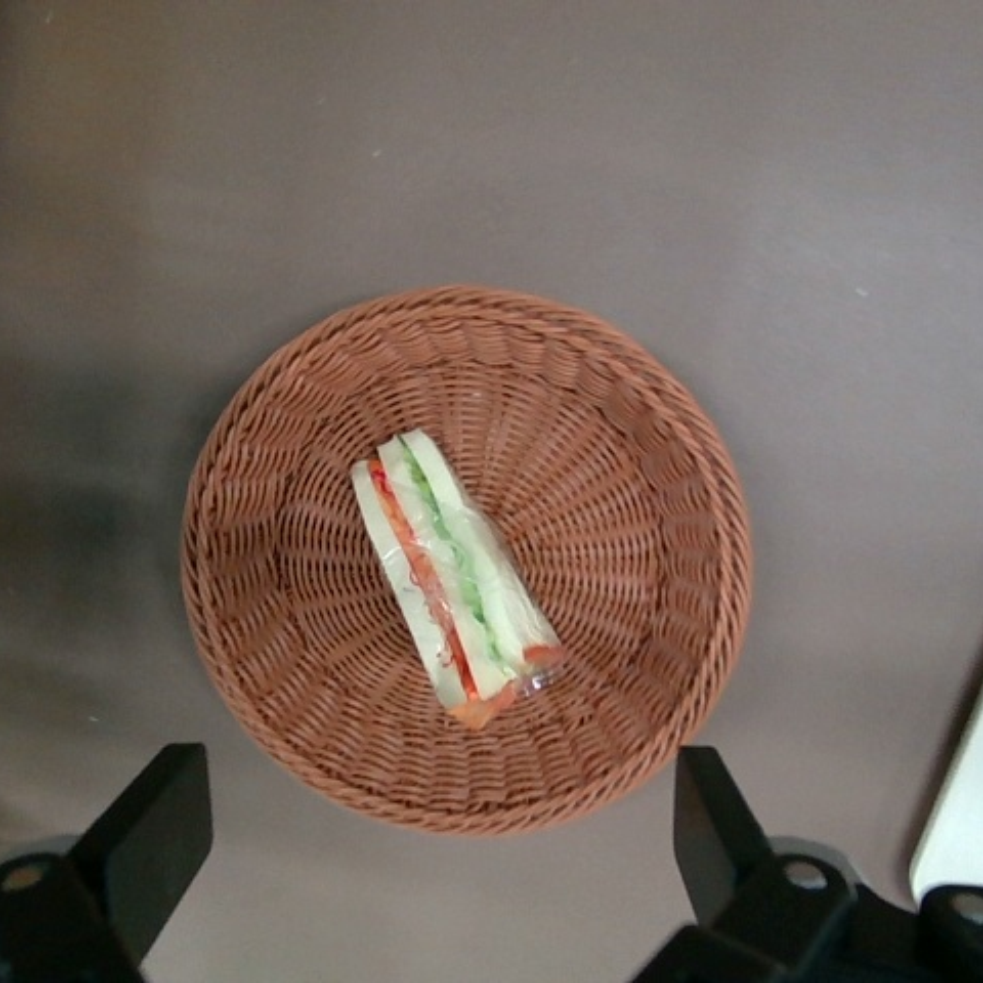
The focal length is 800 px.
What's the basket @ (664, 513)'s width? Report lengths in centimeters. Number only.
29.0
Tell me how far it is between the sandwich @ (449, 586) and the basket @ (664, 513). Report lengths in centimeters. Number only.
13.7
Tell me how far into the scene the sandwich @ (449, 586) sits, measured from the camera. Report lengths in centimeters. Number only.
36.1
